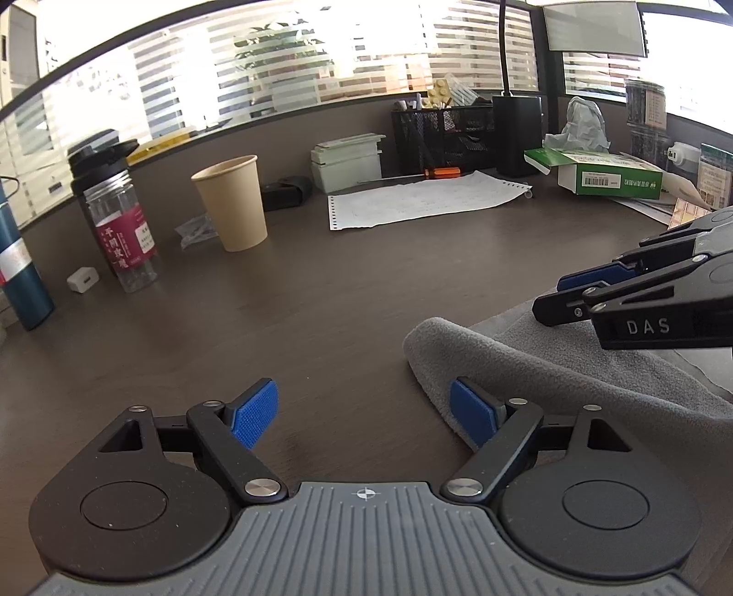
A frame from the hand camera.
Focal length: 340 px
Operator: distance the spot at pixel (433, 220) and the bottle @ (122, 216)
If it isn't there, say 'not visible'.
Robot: 34 cm
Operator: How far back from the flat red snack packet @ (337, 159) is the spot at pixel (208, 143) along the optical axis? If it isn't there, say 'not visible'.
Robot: not visible
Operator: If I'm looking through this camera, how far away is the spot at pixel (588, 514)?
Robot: 5 cm
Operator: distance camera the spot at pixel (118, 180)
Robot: 28 cm
